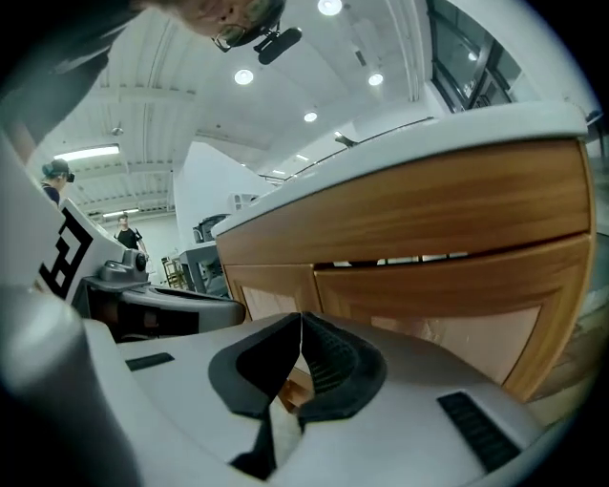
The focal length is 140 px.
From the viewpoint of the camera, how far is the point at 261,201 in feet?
0.619

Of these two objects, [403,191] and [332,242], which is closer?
[403,191]

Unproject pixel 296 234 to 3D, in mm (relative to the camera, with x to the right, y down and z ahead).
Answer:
(-9, -10, 162)

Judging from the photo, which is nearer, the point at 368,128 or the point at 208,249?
the point at 208,249

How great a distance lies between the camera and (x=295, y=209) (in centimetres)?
15.5

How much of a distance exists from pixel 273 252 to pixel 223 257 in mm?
192

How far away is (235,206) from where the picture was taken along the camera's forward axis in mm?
3743

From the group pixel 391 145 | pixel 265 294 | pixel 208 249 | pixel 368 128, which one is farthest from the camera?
pixel 368 128

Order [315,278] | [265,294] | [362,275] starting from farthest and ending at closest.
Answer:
[265,294] > [315,278] > [362,275]

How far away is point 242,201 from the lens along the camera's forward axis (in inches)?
157.39

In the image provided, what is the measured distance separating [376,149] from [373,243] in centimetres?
7.5

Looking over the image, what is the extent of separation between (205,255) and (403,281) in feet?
3.428

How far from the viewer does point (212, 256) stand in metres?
0.883

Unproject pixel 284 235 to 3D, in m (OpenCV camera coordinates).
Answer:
(-0.024, -0.010, 0.174)

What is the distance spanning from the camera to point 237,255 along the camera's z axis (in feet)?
0.877

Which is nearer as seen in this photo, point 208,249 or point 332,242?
point 332,242

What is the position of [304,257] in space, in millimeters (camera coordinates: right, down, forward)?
(1, 16, 162)

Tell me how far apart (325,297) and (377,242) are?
0.280ft

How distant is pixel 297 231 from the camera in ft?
0.525

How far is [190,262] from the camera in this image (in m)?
0.772

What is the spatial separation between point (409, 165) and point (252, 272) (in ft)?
0.839

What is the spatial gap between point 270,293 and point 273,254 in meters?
0.068

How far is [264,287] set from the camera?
0.226m
